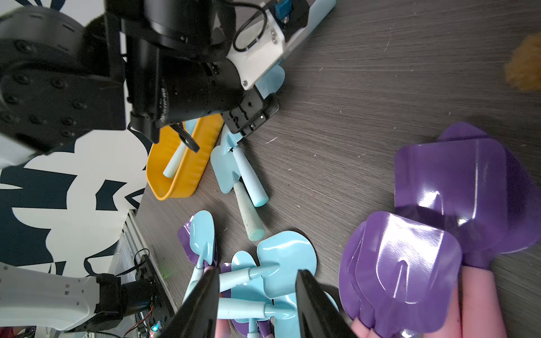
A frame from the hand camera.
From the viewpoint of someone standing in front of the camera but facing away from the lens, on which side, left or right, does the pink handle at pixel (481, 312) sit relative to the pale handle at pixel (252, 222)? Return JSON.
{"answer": "right"}

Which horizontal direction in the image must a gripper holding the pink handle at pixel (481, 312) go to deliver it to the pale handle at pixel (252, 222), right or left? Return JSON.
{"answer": "left"}

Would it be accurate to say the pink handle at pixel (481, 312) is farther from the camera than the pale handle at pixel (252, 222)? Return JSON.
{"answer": "no"}

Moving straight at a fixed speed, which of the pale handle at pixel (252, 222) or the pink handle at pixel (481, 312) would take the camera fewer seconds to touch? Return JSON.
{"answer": "the pink handle"}

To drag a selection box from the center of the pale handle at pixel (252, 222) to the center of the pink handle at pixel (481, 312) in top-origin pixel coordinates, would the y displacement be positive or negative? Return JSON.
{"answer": "positive"}

